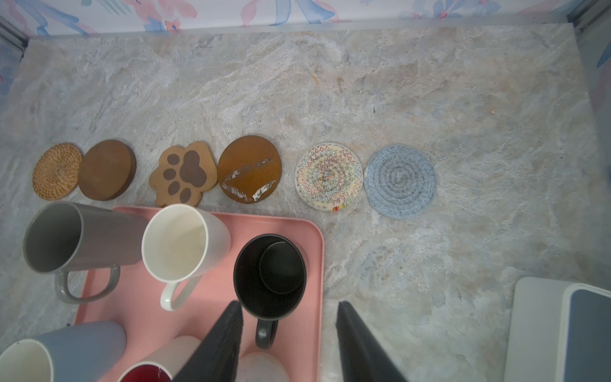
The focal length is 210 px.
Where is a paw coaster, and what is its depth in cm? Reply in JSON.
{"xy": [184, 177], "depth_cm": 37.9}
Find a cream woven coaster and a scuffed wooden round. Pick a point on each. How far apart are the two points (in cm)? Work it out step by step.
Cream woven coaster: pixel (329, 177), depth ≈ 34.6 cm
Scuffed wooden round: pixel (250, 168), depth ≈ 36.2 cm
Difference in the image plane ≈ 13.2 cm
Depth difference = 36.2 − 34.6 = 1.6 cm
Straight-line distance = √(difference in the image plane² + depth difference²) = √(13.2² + 1.6²) = 13.3 cm
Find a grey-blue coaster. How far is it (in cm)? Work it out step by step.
Position in the image: (400, 181)
Edges: (391, 145), (409, 216)
Size in pixels = √((409 − 391)² + (216 − 145)²) = 73 px
Real size ≈ 10.9 cm
Depth = focal length × real size / size in pixels = 210 × 10.9 / 73 = 31.4 cm
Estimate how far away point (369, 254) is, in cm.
31.4
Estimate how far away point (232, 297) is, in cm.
32.5
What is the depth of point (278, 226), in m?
0.34
